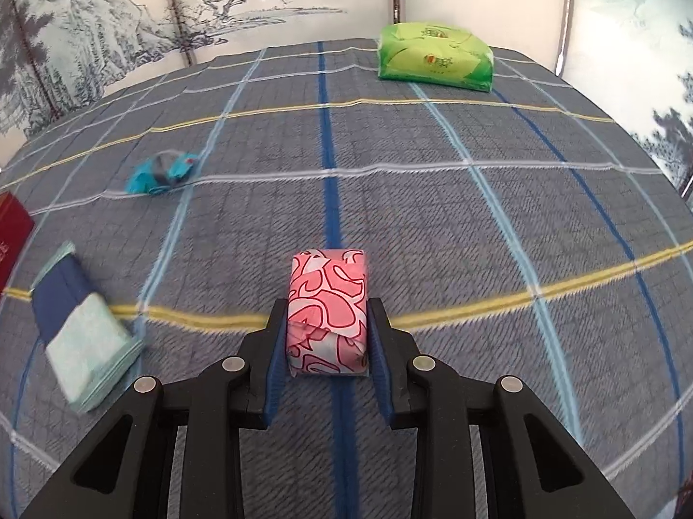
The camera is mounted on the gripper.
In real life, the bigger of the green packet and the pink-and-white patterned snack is the green packet.
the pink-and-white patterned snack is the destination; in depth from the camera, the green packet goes closer
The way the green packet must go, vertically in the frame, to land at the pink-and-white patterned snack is down.
